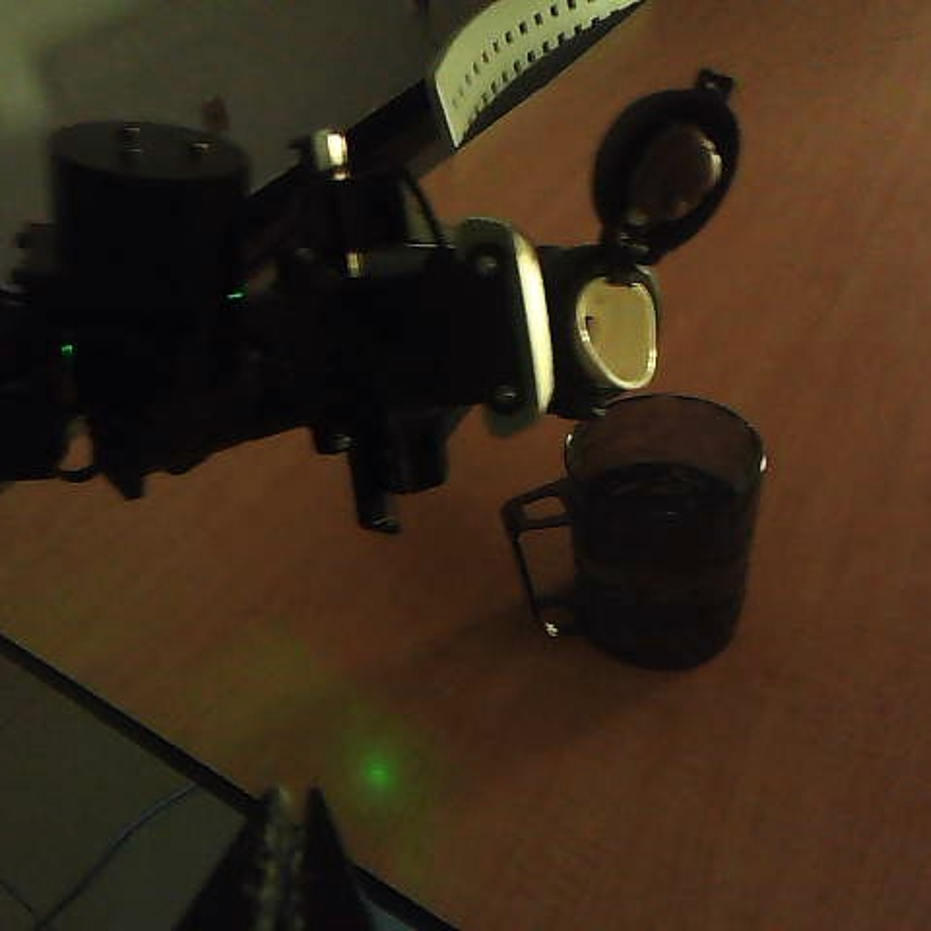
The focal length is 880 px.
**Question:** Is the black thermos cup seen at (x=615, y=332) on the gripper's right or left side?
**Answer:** Right

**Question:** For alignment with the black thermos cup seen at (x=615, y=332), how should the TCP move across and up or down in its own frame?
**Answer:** Right by 0.101 metres and down by 0.056 metres

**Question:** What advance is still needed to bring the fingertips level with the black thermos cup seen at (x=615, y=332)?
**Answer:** Approx. 0.264 metres

